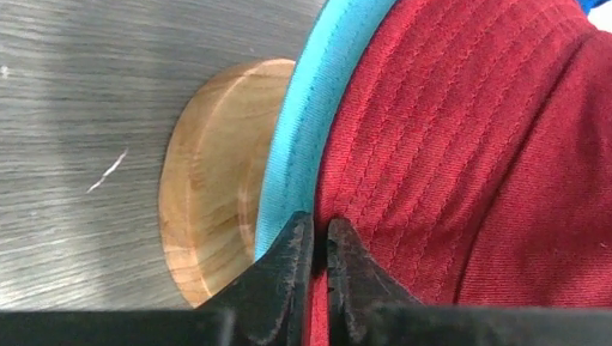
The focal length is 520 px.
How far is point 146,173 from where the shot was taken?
24.1 cm

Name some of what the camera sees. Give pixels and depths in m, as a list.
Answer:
- teal hat [331, 72]: 0.155 m
- round wooden stand [216, 180]: 0.247 m

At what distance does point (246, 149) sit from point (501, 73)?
0.455 ft

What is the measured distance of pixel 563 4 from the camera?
183 millimetres

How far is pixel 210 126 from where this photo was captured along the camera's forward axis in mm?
244

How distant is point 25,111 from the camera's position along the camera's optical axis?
19.5 centimetres

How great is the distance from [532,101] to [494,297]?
60 mm

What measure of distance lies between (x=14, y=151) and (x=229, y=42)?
12.7 centimetres

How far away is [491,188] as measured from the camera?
15.1 centimetres

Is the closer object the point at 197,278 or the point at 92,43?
the point at 92,43

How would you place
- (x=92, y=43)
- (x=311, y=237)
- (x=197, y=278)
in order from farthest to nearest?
(x=197, y=278), (x=92, y=43), (x=311, y=237)

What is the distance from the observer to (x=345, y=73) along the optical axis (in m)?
0.155

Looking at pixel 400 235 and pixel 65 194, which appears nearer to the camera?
pixel 400 235

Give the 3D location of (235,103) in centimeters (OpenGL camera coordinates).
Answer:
(-3.4, 3.4, -25.5)

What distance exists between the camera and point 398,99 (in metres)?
0.151

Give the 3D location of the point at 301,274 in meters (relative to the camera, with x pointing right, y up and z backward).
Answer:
(-0.001, -0.020, -0.103)

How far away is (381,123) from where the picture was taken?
149 mm

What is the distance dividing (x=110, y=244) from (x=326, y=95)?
5.04 inches
